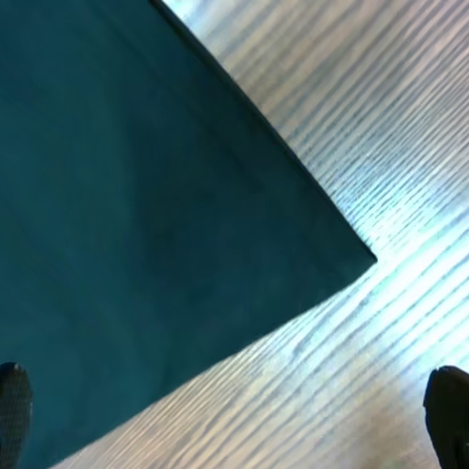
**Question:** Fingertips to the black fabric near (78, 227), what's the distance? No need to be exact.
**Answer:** Approx. 0.14 m.

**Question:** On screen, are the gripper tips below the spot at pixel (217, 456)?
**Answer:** No.

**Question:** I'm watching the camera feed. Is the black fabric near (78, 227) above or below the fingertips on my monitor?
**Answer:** Above.

